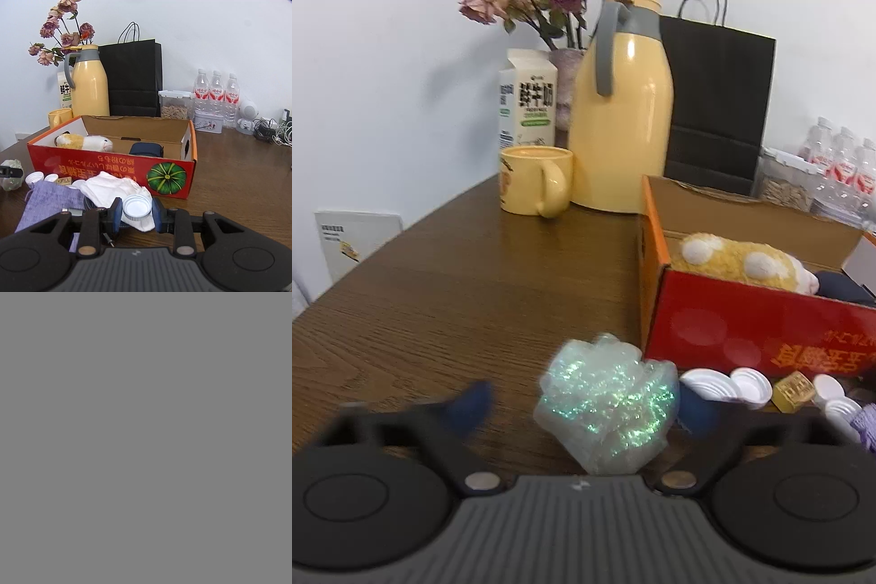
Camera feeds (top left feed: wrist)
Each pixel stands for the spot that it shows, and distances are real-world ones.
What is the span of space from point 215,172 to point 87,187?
25.4 centimetres

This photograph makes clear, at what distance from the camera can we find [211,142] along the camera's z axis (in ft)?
1.573

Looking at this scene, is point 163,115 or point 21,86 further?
point 21,86

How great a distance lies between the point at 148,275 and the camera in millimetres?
41

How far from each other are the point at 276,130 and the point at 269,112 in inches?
3.70

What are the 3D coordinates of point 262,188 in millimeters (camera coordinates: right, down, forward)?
(239, 79, 270)

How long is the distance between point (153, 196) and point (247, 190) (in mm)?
184

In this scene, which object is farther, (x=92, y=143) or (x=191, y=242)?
(x=92, y=143)

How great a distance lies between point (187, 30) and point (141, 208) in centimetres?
70.1

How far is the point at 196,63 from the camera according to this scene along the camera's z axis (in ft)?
1.981

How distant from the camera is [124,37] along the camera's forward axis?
63.1 cm

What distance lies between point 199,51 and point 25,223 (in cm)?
73.6

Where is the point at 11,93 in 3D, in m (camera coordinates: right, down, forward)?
(-1.045, -0.451, 0.960)

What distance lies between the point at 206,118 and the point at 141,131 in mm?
248

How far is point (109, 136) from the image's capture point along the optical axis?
0.491 metres

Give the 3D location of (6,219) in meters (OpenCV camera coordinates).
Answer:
(-0.228, 0.115, 0.181)

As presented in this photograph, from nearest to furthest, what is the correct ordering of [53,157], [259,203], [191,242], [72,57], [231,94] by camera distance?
[191,242]
[259,203]
[53,157]
[231,94]
[72,57]

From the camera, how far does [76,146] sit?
30.7cm

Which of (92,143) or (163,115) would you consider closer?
(92,143)

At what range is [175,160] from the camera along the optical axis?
0.226m

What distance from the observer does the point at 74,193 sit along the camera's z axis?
222 mm

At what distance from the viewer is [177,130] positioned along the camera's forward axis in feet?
1.444

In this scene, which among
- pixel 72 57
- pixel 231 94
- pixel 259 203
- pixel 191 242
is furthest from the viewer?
pixel 72 57
